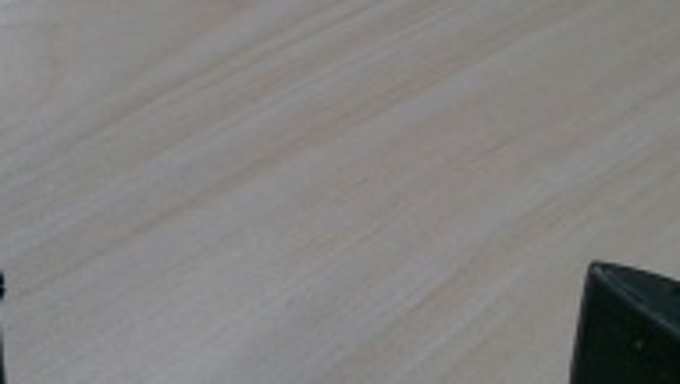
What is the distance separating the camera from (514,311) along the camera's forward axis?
0.18 meters

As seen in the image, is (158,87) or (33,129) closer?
(33,129)

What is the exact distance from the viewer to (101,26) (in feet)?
0.64

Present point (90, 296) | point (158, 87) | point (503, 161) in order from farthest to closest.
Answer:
1. point (503, 161)
2. point (158, 87)
3. point (90, 296)

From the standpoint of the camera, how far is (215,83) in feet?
0.63

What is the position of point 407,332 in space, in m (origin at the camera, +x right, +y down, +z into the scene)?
(0.014, 0.030, 0.164)

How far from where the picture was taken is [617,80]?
0.25 metres

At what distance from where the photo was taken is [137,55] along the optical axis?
0.19 meters

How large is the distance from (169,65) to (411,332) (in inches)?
3.47

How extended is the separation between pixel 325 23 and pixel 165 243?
3.63 inches

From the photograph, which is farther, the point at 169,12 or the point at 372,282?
the point at 169,12

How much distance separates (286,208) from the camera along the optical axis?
175 millimetres

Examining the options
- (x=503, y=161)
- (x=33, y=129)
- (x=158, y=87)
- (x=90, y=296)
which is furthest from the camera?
(x=503, y=161)

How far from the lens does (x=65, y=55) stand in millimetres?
183

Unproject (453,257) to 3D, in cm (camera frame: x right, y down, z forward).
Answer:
(2.5, 1.5, 18.1)

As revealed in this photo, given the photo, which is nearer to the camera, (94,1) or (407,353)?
(407,353)

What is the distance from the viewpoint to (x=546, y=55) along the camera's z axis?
0.807ft

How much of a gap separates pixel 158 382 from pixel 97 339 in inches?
0.55

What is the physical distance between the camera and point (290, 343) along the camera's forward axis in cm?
15.3

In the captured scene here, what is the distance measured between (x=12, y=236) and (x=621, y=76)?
0.18m

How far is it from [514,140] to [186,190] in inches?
3.63

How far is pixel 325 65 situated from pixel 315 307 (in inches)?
3.01

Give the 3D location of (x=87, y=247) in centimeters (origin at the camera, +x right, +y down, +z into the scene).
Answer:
(-5.1, 1.1, 15.1)
